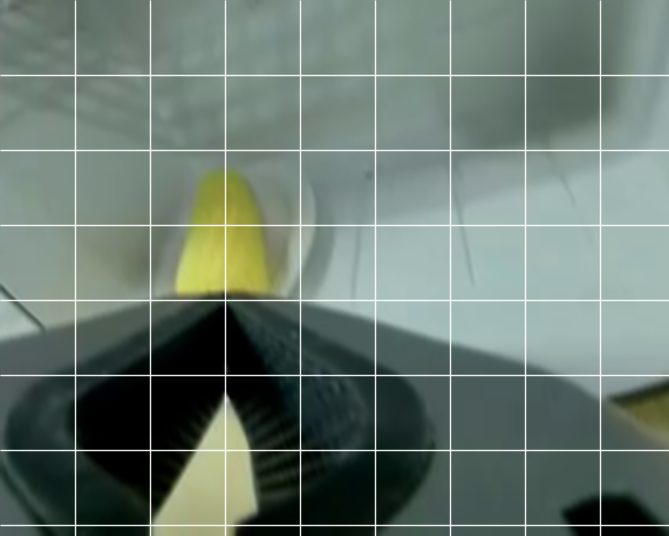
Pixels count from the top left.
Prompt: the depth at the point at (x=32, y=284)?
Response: 18.8 centimeters

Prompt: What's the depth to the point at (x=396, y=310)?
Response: 20.2 centimeters

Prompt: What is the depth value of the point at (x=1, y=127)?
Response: 15.4 centimeters

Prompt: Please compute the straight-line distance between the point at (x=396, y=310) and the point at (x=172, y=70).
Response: 25.7 centimeters

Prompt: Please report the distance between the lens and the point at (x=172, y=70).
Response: 25.4 centimeters

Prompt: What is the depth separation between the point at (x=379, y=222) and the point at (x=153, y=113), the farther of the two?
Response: 3.7 centimeters

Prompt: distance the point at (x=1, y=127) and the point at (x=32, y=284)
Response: 10.7 centimeters

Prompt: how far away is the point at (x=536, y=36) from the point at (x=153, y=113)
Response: 31.9 centimeters

